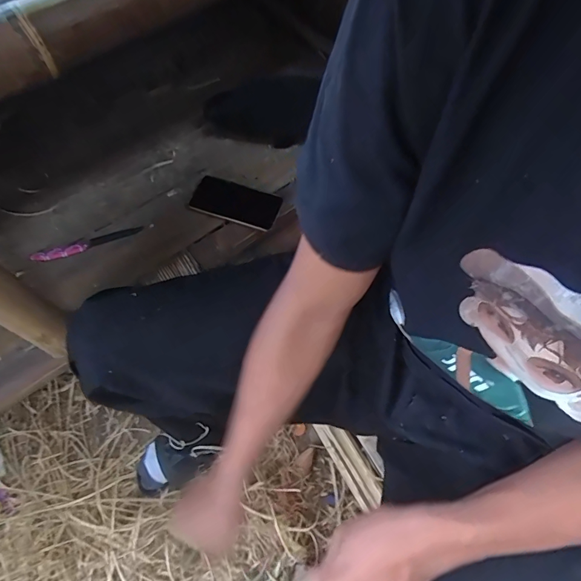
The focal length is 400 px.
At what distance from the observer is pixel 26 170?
0.76 m

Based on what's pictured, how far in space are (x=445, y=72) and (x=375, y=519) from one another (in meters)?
0.33

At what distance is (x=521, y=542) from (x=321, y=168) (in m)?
0.32

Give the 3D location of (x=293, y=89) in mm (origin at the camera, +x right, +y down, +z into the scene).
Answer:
(6, -423, 838)

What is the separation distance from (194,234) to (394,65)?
1.877ft

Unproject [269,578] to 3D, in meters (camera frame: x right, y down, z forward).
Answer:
(-0.037, 0.509, 0.704)

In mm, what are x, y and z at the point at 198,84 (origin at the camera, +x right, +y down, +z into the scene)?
(-203, -454, 876)

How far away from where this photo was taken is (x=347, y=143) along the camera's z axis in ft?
0.77

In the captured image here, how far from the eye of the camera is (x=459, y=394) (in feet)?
1.26

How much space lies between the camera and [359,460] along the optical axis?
0.52m

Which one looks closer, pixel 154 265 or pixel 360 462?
pixel 360 462

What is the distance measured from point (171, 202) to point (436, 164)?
2.052 feet

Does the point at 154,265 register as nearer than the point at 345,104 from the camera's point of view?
No

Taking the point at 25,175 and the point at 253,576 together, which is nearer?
the point at 253,576

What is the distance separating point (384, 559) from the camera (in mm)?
320

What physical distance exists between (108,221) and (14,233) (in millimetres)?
169

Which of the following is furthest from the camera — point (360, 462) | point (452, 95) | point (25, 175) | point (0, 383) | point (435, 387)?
point (25, 175)

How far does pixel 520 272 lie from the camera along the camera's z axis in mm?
230

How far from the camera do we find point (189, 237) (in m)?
0.71

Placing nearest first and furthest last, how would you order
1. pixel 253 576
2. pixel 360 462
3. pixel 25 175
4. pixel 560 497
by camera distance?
pixel 560 497 < pixel 360 462 < pixel 253 576 < pixel 25 175

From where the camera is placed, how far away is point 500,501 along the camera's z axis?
0.31 metres

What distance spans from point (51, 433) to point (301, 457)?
507 millimetres

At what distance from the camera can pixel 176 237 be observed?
713 millimetres
